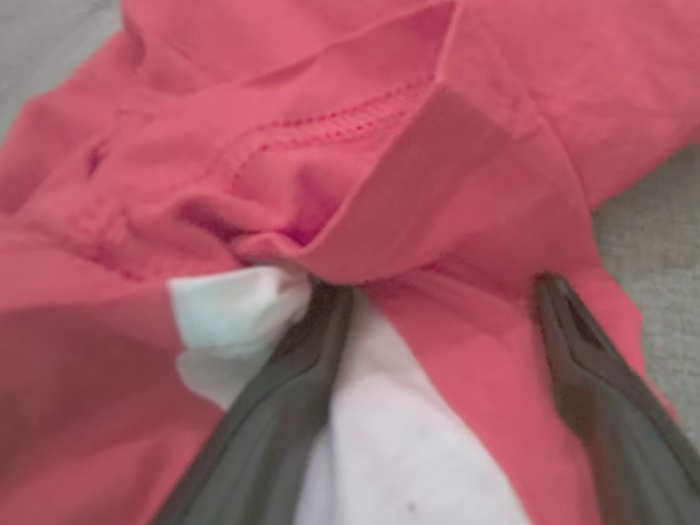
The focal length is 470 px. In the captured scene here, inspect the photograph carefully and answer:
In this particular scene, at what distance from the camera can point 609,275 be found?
0.296ft

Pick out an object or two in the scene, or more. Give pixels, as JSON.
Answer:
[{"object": "garment", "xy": [407, 80]}]

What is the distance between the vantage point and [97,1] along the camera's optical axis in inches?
33.93

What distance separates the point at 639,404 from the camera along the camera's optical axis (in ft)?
0.211

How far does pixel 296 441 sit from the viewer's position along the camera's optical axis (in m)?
0.075

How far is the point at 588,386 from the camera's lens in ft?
0.231

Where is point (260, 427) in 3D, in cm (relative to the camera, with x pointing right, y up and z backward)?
(-1.3, -2.4, -7.2)

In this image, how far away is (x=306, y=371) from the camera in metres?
0.081

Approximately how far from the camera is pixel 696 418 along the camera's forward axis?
0.073m

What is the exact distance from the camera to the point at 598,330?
78 millimetres

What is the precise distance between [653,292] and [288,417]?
7.3 cm

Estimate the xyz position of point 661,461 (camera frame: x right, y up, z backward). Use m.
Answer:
(0.041, -0.027, -0.056)

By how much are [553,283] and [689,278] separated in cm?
3.0
